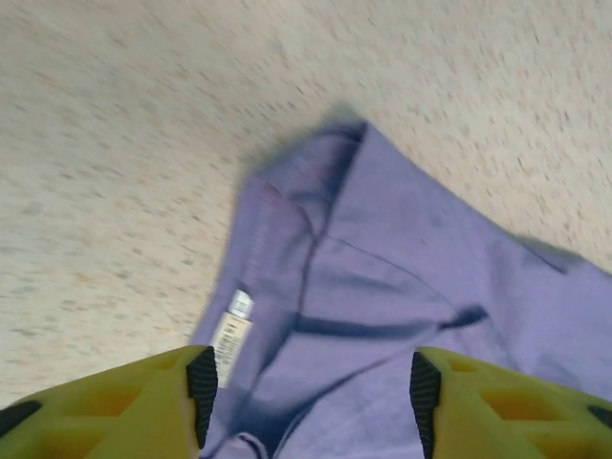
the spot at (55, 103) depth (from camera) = 0.206 metres
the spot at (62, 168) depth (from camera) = 0.204 metres
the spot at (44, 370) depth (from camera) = 0.194 metres
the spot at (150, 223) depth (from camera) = 0.212 metres
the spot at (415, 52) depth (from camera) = 0.256 metres
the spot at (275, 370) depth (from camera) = 0.219 metres
